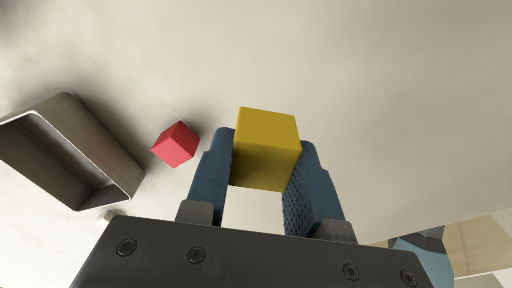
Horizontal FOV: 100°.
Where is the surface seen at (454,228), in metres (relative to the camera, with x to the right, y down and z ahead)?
(1.585, 0.675, 1.717)

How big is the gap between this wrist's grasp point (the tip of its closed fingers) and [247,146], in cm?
2.7

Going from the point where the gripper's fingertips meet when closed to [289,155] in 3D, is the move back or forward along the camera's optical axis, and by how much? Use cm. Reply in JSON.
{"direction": "back", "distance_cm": 2.2}

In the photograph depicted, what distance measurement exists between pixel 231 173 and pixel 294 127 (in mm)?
44

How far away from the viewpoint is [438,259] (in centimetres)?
70.2

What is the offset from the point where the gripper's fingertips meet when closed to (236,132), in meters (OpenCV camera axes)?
(-0.013, -0.015, -0.022)

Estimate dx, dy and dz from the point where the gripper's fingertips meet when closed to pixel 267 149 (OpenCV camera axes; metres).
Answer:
(0.003, -0.006, -0.024)

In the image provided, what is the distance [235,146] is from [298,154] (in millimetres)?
32

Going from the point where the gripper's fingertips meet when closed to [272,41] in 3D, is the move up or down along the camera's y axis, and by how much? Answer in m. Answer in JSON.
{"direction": "up", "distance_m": 0.104}

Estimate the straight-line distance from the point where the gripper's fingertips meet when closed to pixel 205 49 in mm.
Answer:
133

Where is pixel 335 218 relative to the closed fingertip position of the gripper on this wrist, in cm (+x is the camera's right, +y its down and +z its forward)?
(2.8, 2.0, -4.9)

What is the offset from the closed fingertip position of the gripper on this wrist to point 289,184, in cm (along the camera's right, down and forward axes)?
(1.6, 1.4, -0.9)

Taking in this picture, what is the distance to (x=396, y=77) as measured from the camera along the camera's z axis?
21.6cm

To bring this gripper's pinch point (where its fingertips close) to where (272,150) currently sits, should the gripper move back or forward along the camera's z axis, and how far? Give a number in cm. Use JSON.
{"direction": "back", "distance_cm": 2.4}

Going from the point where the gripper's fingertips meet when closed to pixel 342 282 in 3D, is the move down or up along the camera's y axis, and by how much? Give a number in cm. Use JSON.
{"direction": "down", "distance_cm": 2.9}

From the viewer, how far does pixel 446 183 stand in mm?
308

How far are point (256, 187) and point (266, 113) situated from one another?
0.044 metres

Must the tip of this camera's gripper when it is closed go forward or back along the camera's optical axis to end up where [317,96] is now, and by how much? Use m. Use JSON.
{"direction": "forward", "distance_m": 0.100}

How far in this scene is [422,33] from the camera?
0.628ft

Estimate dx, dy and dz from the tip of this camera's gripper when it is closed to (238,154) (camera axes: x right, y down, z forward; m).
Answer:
(-0.012, -0.003, -0.022)
